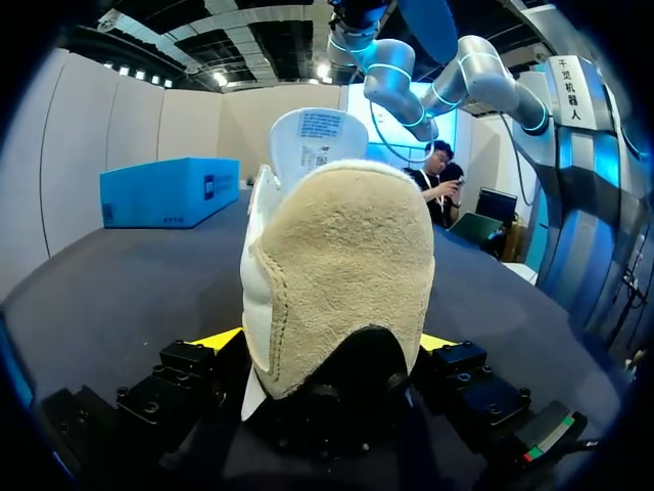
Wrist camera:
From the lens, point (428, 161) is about 1.33 meters away.
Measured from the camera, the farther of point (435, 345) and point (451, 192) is point (451, 192).
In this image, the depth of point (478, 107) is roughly 3.95 meters.
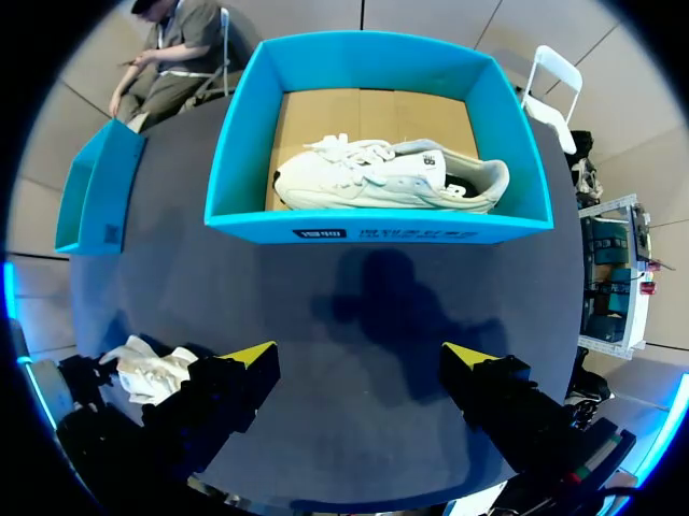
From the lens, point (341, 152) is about 0.23 meters away.
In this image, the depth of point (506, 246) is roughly 0.33 meters.
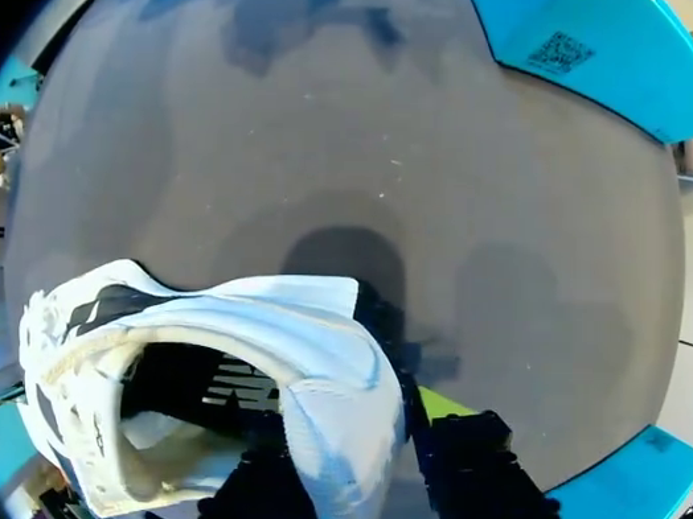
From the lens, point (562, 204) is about 0.16 meters away.
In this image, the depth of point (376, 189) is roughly 0.16 meters.
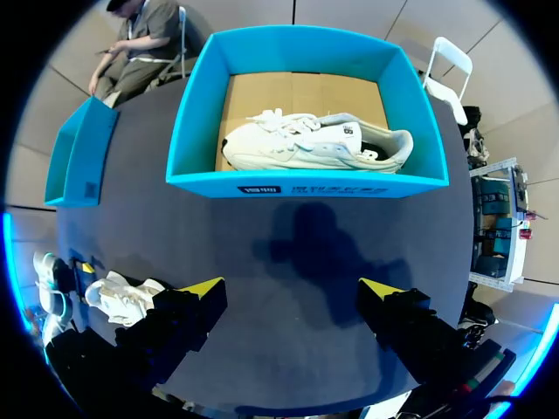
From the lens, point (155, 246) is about 0.31 meters away.
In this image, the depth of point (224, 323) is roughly 0.30 meters.
